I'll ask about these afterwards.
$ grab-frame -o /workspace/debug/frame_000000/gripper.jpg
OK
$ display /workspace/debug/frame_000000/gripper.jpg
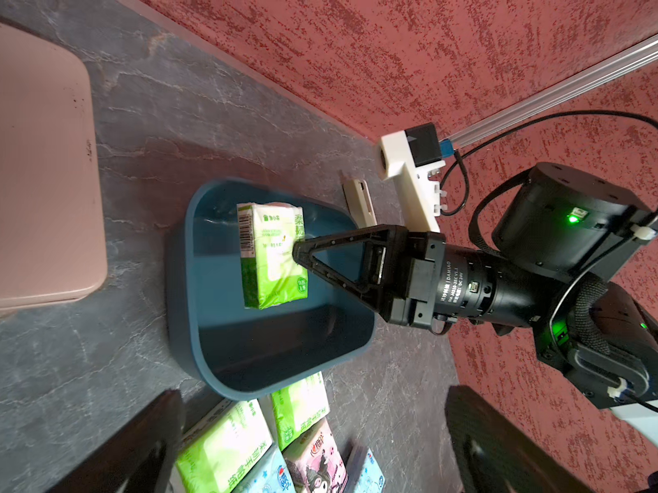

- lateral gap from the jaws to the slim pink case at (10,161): Left: 17 centimetres
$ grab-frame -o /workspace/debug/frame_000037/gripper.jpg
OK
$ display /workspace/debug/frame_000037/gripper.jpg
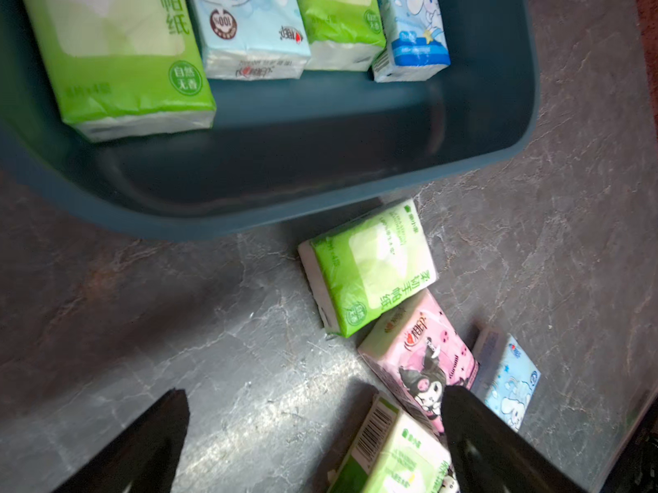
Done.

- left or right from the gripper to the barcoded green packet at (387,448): Right
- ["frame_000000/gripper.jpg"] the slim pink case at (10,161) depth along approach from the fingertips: 10 centimetres
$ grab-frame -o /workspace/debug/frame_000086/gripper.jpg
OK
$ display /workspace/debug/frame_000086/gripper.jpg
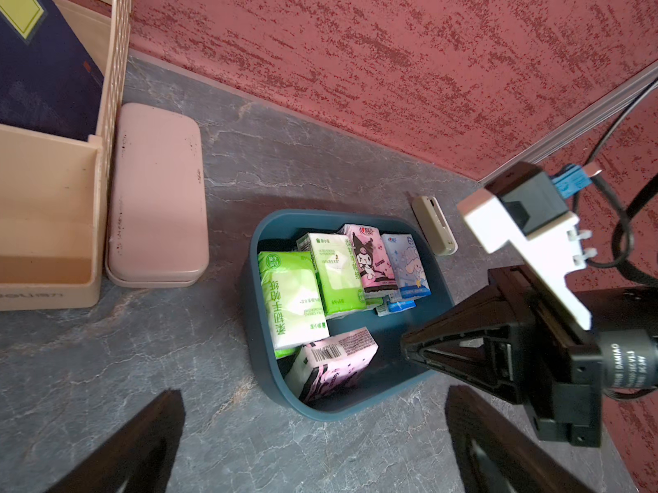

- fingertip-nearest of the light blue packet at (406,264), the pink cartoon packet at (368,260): The pink cartoon packet
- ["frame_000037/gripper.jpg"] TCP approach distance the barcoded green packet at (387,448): 3 centimetres
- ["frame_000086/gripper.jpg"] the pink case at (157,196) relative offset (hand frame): Left: 13 centimetres, then up: 2 centimetres, then forward: 16 centimetres
